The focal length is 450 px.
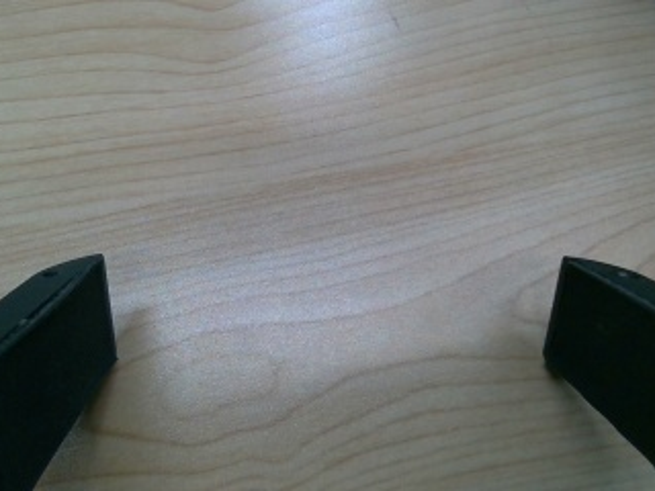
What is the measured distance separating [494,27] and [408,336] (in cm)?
10.9

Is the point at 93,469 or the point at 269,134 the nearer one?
the point at 93,469

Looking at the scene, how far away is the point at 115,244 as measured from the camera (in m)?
0.11

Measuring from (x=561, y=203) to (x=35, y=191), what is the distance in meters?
0.14

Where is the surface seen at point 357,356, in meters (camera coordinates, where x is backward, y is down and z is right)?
(-0.100, 0.025, 0.006)

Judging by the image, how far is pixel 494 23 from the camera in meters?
0.15

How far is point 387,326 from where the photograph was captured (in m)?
0.10

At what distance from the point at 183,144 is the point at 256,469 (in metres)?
0.08

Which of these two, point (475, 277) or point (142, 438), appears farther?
point (475, 277)

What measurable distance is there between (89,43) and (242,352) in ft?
0.36

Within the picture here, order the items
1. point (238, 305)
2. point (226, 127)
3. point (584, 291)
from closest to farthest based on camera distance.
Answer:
1. point (584, 291)
2. point (238, 305)
3. point (226, 127)

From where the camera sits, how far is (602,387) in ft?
0.26

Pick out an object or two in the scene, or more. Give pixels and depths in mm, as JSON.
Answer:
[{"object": "pale wood-grain bench", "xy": [295, 154], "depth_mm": 122}]

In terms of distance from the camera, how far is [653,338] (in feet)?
0.23

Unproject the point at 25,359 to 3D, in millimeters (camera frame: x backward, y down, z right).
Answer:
(-57, 16, -42)

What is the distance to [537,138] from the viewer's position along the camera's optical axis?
0.13 metres

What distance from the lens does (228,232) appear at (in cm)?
11.0

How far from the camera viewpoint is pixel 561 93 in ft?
0.46
